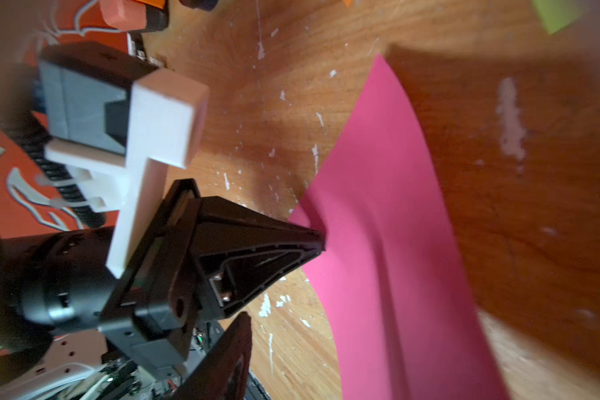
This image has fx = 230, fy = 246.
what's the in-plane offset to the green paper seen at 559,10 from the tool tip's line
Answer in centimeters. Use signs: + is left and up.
-7.7, +10.4

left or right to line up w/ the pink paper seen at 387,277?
right

